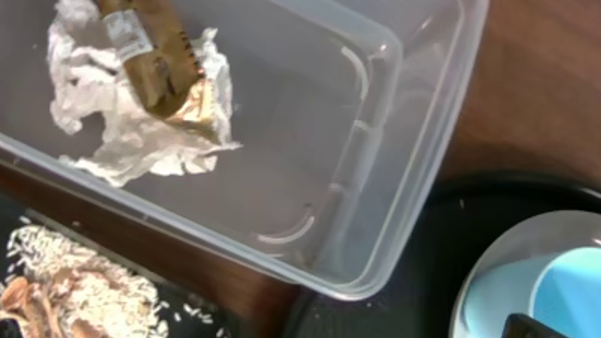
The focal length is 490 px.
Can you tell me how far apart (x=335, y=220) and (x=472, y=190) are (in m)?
0.100

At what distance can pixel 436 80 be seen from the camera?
26.8cm

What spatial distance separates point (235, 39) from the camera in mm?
334

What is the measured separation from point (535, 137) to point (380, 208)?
185mm

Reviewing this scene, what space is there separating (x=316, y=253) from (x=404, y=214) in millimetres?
99

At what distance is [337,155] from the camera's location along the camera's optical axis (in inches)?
13.11

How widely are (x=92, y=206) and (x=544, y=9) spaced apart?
1.228ft

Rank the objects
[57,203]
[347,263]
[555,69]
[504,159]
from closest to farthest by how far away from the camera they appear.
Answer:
1. [347,263]
2. [57,203]
3. [504,159]
4. [555,69]

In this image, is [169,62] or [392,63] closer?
[169,62]

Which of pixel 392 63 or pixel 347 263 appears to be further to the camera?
pixel 392 63

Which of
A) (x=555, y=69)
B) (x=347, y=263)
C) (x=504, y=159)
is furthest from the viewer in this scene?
(x=555, y=69)

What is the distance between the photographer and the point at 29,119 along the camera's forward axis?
0.957 feet

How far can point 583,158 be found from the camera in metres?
0.383

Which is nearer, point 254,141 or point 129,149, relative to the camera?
point 129,149

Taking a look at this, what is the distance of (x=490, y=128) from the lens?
37.0 cm

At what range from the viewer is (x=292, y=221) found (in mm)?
317

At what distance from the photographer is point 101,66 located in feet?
0.873

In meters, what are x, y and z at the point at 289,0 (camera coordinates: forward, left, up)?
(0.346, 0.009, 0.119)

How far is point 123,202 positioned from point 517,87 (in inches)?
11.92

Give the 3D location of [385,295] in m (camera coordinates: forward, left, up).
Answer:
(0.323, -0.055, -0.083)

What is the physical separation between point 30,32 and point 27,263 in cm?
14.8

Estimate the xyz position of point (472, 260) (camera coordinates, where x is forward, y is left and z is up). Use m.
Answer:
(0.342, -0.117, -0.063)

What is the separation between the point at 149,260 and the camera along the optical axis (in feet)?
0.972
